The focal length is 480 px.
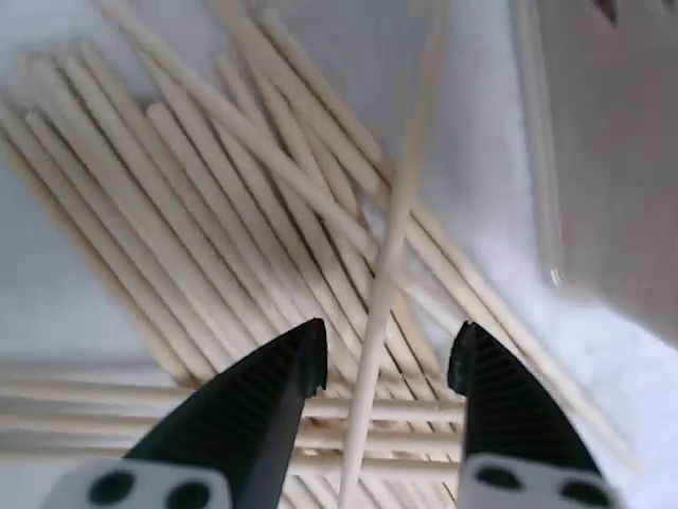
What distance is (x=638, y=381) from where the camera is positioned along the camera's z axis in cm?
18.2

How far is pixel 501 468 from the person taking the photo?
76 millimetres

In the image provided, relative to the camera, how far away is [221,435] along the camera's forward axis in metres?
0.086

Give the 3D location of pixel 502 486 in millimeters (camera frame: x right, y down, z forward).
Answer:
(25, 36, 72)

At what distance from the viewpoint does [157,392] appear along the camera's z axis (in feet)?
0.498

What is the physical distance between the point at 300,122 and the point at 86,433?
11.8 centimetres

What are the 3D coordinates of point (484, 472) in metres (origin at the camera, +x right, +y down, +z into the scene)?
(0.023, 0.035, 0.075)

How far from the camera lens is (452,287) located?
0.525ft

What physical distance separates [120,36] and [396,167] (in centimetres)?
8.4

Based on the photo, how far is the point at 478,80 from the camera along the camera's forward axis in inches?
5.76

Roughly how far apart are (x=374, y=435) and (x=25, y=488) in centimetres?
11.5

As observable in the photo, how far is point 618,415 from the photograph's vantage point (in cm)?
18.5

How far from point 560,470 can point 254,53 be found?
0.121 metres

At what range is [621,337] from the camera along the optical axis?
0.176 metres

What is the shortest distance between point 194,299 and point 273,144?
54 mm

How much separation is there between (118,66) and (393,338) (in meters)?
0.114

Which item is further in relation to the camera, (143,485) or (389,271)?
(389,271)

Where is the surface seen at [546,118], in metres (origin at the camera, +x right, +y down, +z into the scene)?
(0.067, -0.041, 0.153)

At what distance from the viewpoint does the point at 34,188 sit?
13.4 cm

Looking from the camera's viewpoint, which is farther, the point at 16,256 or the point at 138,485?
the point at 16,256

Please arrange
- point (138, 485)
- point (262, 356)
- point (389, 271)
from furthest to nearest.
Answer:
point (389, 271)
point (262, 356)
point (138, 485)

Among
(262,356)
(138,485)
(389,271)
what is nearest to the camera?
(138,485)

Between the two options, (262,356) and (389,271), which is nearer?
(262,356)
